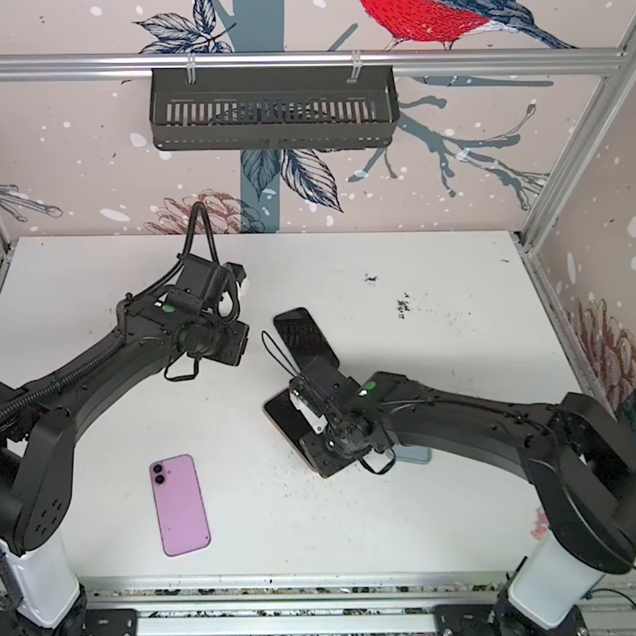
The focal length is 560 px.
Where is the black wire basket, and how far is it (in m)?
(188, 111), 0.958 m
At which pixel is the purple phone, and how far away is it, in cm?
(181, 520), 85.5 cm
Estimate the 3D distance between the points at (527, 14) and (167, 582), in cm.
105.6
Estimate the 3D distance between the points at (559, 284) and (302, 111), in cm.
65.3
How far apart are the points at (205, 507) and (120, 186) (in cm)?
66.7
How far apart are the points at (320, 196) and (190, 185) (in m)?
0.282
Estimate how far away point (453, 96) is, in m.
1.021
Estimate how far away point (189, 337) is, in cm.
67.1
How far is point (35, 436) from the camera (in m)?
0.469
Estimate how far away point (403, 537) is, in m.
0.848
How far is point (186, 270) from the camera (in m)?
0.725
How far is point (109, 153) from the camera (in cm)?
111.0
